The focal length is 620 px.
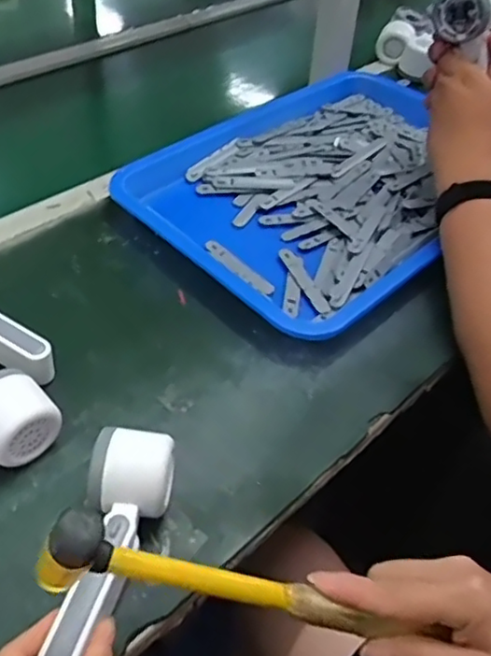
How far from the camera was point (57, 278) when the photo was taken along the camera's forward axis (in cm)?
62.5

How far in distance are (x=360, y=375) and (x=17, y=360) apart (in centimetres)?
30.1

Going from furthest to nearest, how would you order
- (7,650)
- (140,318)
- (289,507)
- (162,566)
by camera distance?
1. (140,318)
2. (289,507)
3. (7,650)
4. (162,566)

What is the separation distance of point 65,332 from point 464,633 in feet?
1.318

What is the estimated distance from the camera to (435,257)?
63.5cm

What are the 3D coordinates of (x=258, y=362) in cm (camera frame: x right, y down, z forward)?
(1.1, 3.1, 57.6)

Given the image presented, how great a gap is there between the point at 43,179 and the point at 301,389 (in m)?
1.523

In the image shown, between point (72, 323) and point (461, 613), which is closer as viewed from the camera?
point (461, 613)

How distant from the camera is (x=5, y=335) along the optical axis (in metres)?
0.521

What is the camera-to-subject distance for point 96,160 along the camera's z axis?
1761 mm

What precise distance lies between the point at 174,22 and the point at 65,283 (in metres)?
0.679

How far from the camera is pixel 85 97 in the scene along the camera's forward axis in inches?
61.51

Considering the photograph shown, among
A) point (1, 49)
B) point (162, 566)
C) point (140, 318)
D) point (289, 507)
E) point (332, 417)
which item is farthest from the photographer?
point (1, 49)

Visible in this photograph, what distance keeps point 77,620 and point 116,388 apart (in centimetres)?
20.1

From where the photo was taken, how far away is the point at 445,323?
60.8 centimetres

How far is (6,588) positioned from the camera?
42.5cm

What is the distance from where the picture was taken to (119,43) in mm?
1139

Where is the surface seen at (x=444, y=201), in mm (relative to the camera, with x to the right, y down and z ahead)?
(196, -125, 618)

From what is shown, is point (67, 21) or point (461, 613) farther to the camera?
point (67, 21)

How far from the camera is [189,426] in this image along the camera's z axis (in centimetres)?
52.4

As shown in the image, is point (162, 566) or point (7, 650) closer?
point (162, 566)

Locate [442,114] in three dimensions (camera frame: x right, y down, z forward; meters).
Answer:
(0.202, -0.218, 0.636)
